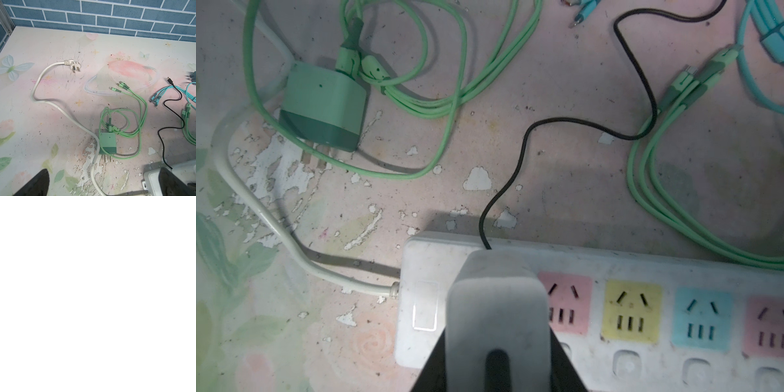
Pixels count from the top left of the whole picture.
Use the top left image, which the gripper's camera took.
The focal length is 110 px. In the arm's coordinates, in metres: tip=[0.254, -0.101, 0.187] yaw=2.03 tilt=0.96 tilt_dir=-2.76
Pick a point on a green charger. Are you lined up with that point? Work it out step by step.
Green charger: at (107, 143)
Where the gripper would land if lowered straight down: (93, 173)
Error right in the picture ≈ 0.030 m
Error up in the picture ≈ 0.056 m
Picture right, in the arm's axes = (cos(yaw), sin(yaw)) = (cos(2.03), sin(2.03)) = (-0.443, 0.896)
Picture up, in the arm's axes = (-sin(yaw), cos(yaw)) = (-0.896, -0.443)
Move = error right * picture right + error up * picture up = 0.030 * (-0.443, 0.896) + 0.056 * (-0.896, -0.443) = (-0.063, 0.002) m
New position = tip + move = (0.254, -0.101) + (-0.063, 0.002) = (0.191, -0.099) m
Length of the move = sqrt((-0.063)^2 + 0.002^2) = 0.063 m
Lined up (within 0.02 m)? 0.063 >= 0.02, so no
